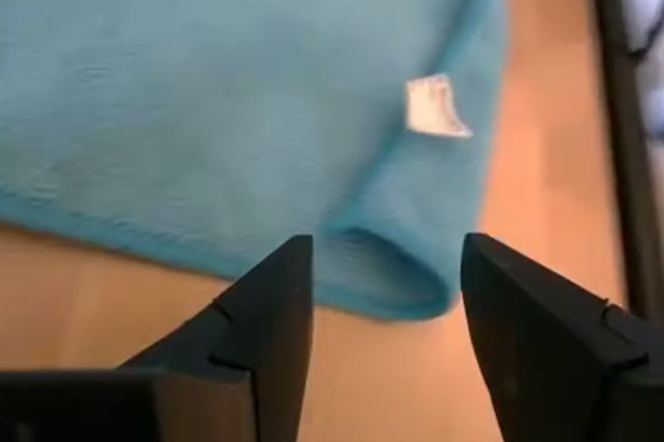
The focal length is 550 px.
1. Which vertical rule-of-thirds line is the teal towel at pixel 111,42 nearer to: left or right?
Options: right | left
left
2. Moving the white tag at pixel 432,113 the least distance sideways to touch a side border, which border, left or right, would it touch?
Options: left | right
right
